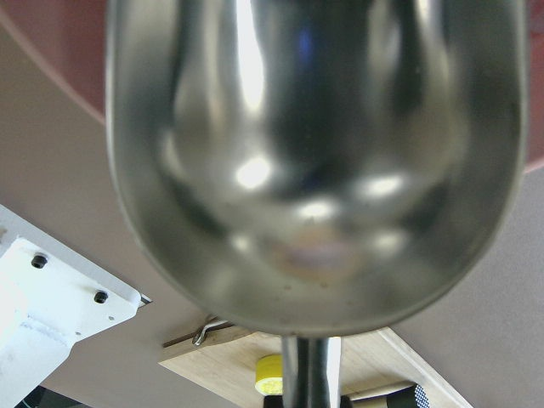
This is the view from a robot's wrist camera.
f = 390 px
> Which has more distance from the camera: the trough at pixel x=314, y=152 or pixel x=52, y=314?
Pixel x=52, y=314
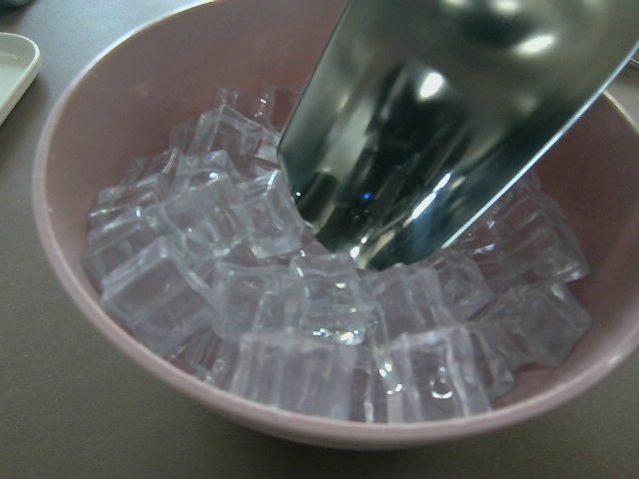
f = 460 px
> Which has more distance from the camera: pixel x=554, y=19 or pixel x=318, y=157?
Pixel x=318, y=157
